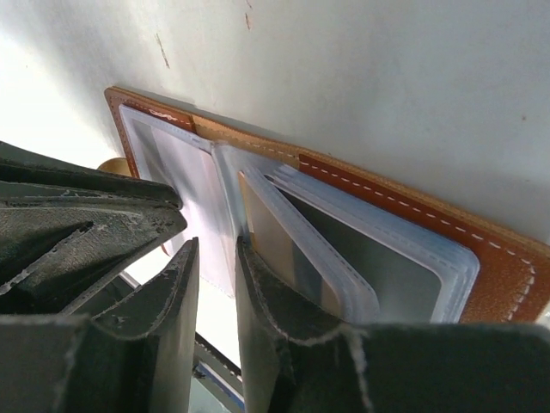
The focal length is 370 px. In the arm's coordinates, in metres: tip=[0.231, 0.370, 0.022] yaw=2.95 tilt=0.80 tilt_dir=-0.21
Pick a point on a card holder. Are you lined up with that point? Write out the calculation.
Card holder: at (519, 277)
Going straight down, the gripper lands at: (228, 238)
Gap right in the picture ≈ 0.075 m
Gap up in the picture ≈ 0.063 m, after correcting for the viewing angle (in raw pixels, the point is below the landing spot)
Picture right, in the arm's axes = (cos(yaw), sin(yaw)) = (cos(2.95), sin(2.95)) = (-0.982, 0.190)
Picture up, in the arm's axes = (-sin(yaw), cos(yaw)) = (-0.190, -0.982)
Move = gap right × picture right + gap up × picture up = 0.075 × (-0.982, 0.190) + 0.063 × (-0.190, -0.982) = (-0.086, -0.048) m
New position = tip + move = (0.231, 0.370) + (-0.086, -0.048) = (0.145, 0.322) m
Length of the move = √((-0.086)² + (-0.048)²) = 0.098 m
Lined up (within 0.02 m)? 0.098 ≥ 0.02, so no
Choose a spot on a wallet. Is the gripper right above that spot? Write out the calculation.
Wallet: at (388, 255)
Going straight down, the gripper lands at: (228, 238)
Gap right in the picture ≈ 0.054 m
Gap up in the picture ≈ 0.052 m, after correcting for the viewing angle (in raw pixels, the point is below the landing spot)
Picture right, in the arm's axes = (cos(yaw), sin(yaw)) = (cos(2.95), sin(2.95)) = (-0.982, 0.190)
Picture up, in the arm's axes = (-sin(yaw), cos(yaw)) = (-0.190, -0.982)
Move = gap right × picture right + gap up × picture up = 0.054 × (-0.982, 0.190) + 0.052 × (-0.190, -0.982) = (-0.063, -0.041) m
New position = tip + move = (0.231, 0.370) + (-0.063, -0.041) = (0.168, 0.329) m
Length of the move = √((-0.063)² + (-0.041)²) = 0.075 m
Lined up (within 0.02 m)? 0.075 ≥ 0.02, so no
